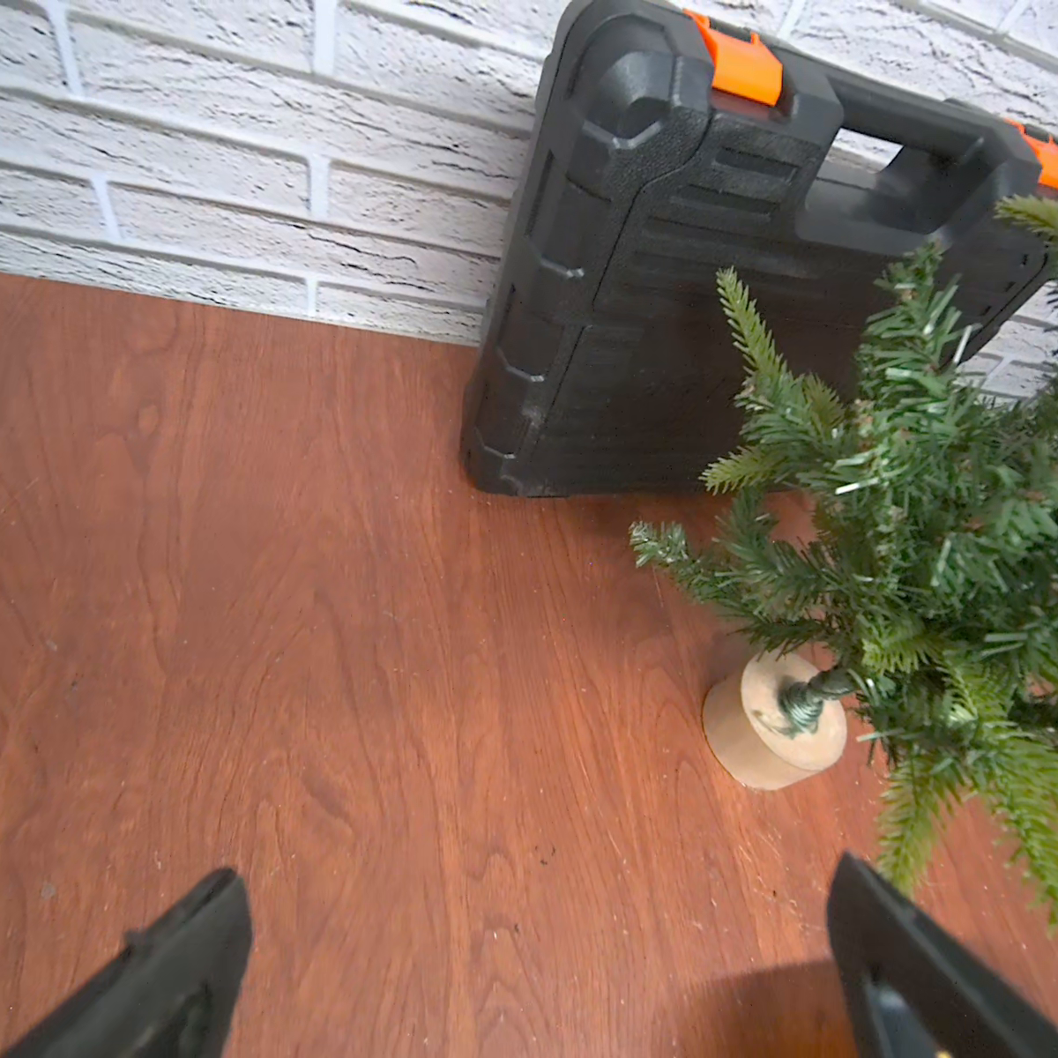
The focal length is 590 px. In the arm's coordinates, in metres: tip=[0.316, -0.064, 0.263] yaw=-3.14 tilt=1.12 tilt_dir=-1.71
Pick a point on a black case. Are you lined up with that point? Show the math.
Black case: at (675, 182)
Where the gripper would land, going straight down: (401, 965)
Gap right in the picture ≈ 0.063 m
Gap up in the picture ≈ 0.266 m
Picture right, in the arm's axes = (cos(yaw), sin(yaw)) = (cos(-3.14), sin(-3.14)) = (-1.000, -0.002)
Picture up, in the arm's axes = (-sin(yaw), cos(yaw)) = (0.002, -1.000)
Move = gap right * picture right + gap up * picture up = 0.063 * (-1.000, -0.002) + 0.266 * (0.002, -1.000) = (-0.062, -0.266) m
Goal = tip + move = (0.316, -0.064) + (-0.062, -0.266) = (0.254, -0.330) m
Length of the move = sqrt((-0.062)^2 + (-0.266)^2) = 0.273 m
Lined up (within 0.02 m)? 0.273 >= 0.02, so no
